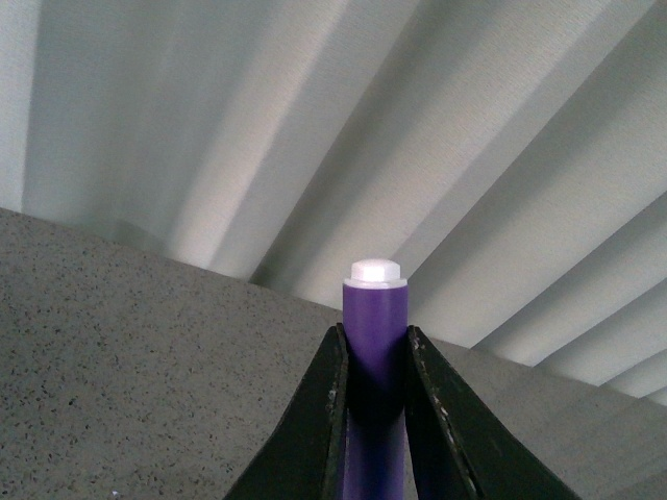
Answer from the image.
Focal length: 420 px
From the lens, the spot at pixel (217,156) is about 0.350 m away.
Looking through the camera, the spot at pixel (497,239) is about 0.442 m away.
In the comparison between the spot at pixel (296,190) and the spot at pixel (131,461), the closer to the camera is the spot at pixel (131,461).
